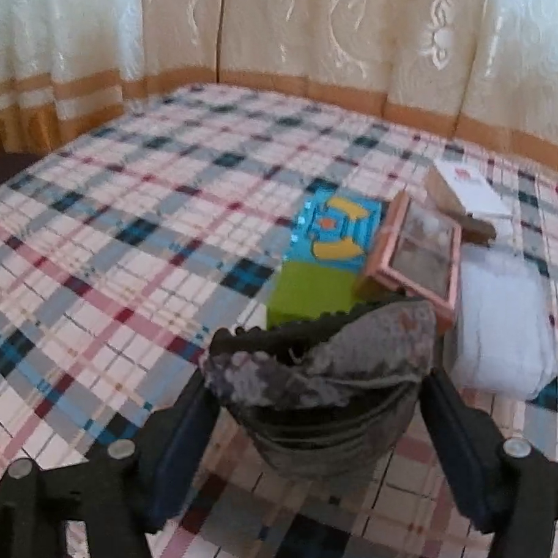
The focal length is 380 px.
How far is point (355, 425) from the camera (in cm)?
9.0
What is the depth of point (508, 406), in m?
0.156
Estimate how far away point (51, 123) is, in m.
0.567
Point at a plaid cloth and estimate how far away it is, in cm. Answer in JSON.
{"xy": [54, 289], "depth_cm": 17.4}
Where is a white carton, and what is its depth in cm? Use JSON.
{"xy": [464, 184], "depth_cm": 25.7}
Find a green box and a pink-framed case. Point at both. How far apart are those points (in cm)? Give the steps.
Green box: at (308, 292), depth: about 15.3 cm
Pink-framed case: at (419, 259), depth: about 15.8 cm
Difference in the image plane: about 5.0 cm
Depth difference = 15.8 - 15.3 = 0.5 cm
Distance = sqrt(difference in the image plane^2 + depth difference^2) = sqrt(5.0^2 + 0.5^2) = 5.0 cm
